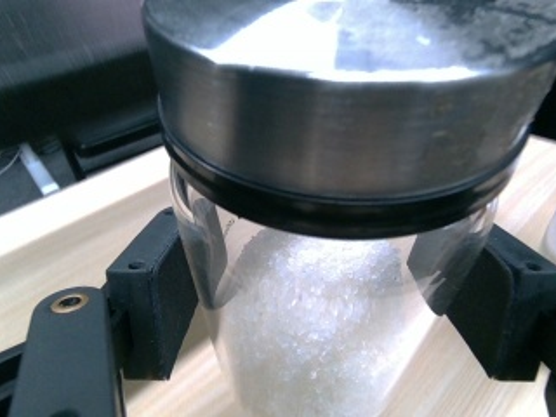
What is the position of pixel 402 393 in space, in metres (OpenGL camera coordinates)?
(0.078, -0.116, -0.234)

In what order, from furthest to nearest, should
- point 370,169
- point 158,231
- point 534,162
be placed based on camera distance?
point 534,162 > point 158,231 > point 370,169

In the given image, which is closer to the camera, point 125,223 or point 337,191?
point 337,191

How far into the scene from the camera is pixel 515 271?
0.073m

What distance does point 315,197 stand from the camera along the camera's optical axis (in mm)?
49

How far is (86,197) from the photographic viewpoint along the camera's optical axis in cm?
43.4

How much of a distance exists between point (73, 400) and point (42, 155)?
2.140 meters

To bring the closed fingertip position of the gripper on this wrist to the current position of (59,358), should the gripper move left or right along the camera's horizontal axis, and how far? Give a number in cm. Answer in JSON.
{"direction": "left", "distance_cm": 4.4}

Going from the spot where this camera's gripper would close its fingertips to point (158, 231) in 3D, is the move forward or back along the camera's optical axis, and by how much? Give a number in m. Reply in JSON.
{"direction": "back", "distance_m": 0.026}

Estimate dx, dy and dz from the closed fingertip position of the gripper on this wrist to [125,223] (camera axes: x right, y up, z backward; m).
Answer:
(-0.171, -0.008, -0.284)

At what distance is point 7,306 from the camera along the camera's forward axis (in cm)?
31.9

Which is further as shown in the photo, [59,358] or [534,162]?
[534,162]

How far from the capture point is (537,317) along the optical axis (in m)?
0.074

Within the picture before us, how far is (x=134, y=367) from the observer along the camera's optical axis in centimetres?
7.9

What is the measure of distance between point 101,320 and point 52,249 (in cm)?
36.2

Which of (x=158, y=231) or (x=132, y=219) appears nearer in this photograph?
(x=158, y=231)

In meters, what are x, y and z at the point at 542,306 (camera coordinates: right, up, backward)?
(0.052, -0.019, -0.073)

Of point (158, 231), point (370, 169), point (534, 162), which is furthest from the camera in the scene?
point (534, 162)

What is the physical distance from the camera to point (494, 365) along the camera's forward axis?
7.9 cm

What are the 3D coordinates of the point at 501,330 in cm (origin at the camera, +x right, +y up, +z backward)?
(4.6, -2.5, -7.6)

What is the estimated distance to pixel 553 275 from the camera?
2.81 inches

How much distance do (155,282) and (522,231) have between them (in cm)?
30.4

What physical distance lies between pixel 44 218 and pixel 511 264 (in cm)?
44.9

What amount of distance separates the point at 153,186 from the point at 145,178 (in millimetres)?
24

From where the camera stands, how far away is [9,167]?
1783 mm

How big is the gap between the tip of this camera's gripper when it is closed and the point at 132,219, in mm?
330

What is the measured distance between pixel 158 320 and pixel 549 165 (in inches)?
15.86
